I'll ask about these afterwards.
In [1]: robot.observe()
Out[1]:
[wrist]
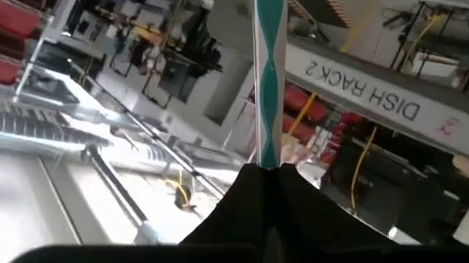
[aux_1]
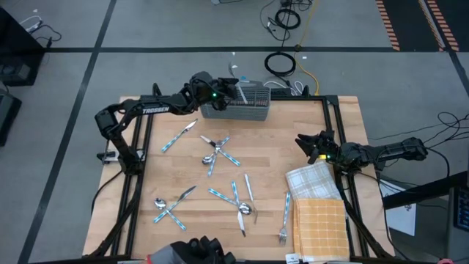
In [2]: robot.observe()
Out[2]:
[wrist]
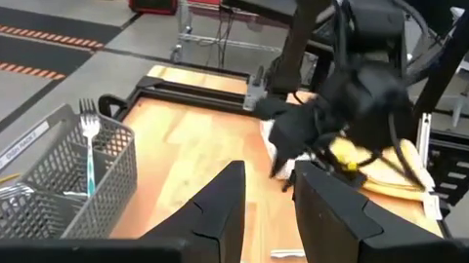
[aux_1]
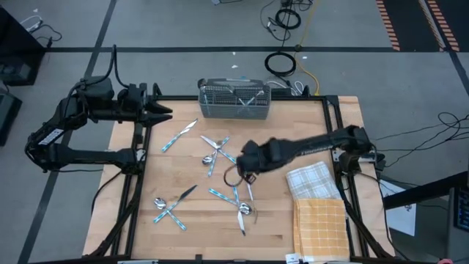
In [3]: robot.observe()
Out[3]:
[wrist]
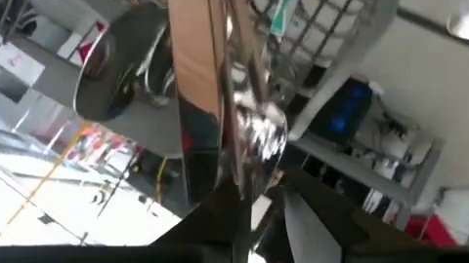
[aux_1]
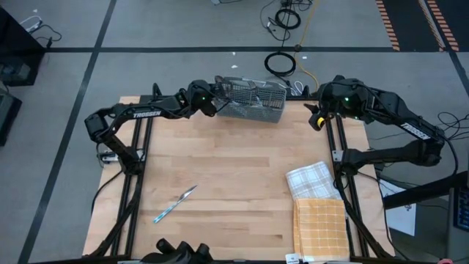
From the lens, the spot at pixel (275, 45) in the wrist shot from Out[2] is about 10 feet away.
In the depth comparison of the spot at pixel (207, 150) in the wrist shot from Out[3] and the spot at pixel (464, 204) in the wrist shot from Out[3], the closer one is the spot at pixel (207, 150) in the wrist shot from Out[3].
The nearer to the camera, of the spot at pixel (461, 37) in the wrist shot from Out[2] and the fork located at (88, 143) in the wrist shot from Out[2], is the fork located at (88, 143) in the wrist shot from Out[2].
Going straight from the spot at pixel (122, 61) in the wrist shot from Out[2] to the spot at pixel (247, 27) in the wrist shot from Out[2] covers 4 feet.
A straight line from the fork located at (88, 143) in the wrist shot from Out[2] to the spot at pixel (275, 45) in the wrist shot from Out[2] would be 9 feet long.
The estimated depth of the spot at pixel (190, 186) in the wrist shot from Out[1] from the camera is 16 feet.
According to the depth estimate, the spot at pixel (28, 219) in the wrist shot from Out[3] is 12 feet from the camera.
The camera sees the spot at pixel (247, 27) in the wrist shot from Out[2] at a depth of 10 feet.
